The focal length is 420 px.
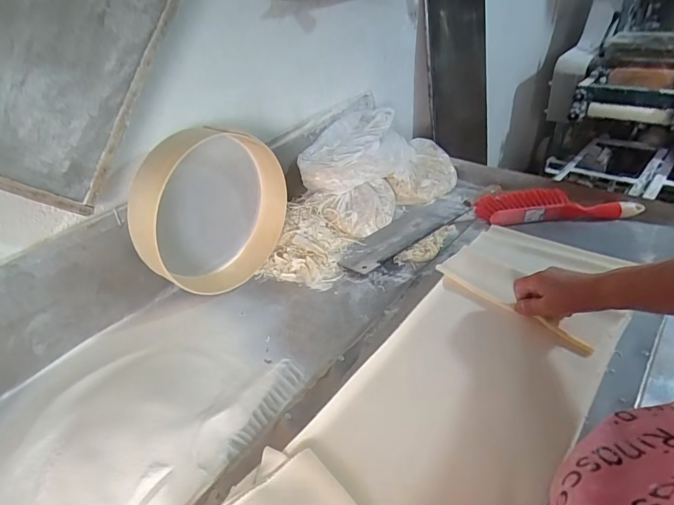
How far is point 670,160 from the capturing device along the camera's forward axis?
213.3 cm

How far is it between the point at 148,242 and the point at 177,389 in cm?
26.1

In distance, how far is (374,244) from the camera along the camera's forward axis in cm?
92.1

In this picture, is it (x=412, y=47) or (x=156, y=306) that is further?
(x=412, y=47)

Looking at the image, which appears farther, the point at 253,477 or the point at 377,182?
the point at 377,182

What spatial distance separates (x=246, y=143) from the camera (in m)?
0.781

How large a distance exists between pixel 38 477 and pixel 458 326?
1.954 feet

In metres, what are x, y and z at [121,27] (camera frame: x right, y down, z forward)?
(-0.305, -0.318, 0.587)

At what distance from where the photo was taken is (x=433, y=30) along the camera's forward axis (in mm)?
1402

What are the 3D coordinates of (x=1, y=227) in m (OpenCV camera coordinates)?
(-0.493, -0.036, 0.602)

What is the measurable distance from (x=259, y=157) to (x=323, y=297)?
29.7 centimetres

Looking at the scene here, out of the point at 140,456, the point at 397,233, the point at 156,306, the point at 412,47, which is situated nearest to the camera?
the point at 140,456

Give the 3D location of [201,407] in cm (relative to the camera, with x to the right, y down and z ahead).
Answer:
(-19.6, 22.4, 60.4)

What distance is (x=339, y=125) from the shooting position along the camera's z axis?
1115 mm

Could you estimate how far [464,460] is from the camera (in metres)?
0.485

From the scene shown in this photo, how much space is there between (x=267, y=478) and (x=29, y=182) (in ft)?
1.600

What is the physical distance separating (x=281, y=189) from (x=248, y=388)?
16.78 inches

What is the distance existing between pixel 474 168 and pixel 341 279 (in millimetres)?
540

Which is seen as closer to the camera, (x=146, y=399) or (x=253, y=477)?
(x=253, y=477)

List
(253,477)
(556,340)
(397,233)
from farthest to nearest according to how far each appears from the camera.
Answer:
(397,233)
(556,340)
(253,477)

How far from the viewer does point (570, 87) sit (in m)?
2.076

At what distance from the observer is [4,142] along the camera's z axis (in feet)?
1.696

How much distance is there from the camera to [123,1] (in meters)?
0.567
